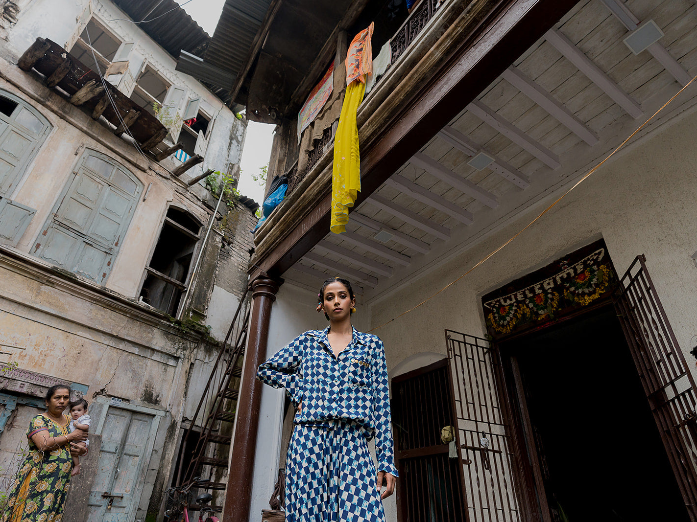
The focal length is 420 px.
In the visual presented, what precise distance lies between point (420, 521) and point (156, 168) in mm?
9597

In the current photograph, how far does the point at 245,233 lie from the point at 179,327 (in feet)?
13.3

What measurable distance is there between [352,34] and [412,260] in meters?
3.69

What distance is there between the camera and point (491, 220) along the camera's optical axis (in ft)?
16.7

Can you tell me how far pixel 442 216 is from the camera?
5.23 metres

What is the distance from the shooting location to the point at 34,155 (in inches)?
310

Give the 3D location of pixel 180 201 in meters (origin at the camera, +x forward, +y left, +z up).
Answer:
(10.67, 4.37, 1.54)

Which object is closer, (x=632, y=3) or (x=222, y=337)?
(x=632, y=3)

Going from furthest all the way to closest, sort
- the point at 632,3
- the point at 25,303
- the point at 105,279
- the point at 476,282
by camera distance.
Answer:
the point at 105,279 → the point at 25,303 → the point at 476,282 → the point at 632,3

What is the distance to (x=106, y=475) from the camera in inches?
283

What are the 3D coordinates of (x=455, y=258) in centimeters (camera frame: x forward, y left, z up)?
(543, -138, 4)

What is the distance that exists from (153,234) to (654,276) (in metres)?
9.48

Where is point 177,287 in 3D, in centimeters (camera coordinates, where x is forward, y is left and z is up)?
(1047, 438, -69)

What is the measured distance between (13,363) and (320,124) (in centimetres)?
607

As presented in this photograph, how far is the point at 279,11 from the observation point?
21.9 feet

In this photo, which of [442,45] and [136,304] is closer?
[442,45]

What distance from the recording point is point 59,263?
7696mm

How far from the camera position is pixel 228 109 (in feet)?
44.5

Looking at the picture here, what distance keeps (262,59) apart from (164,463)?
25.8 feet

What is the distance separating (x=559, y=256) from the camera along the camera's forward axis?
4367mm

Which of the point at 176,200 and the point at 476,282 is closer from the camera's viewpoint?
the point at 476,282

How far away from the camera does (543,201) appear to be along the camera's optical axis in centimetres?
465

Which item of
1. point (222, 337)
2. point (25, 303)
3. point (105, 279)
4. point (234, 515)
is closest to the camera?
point (234, 515)
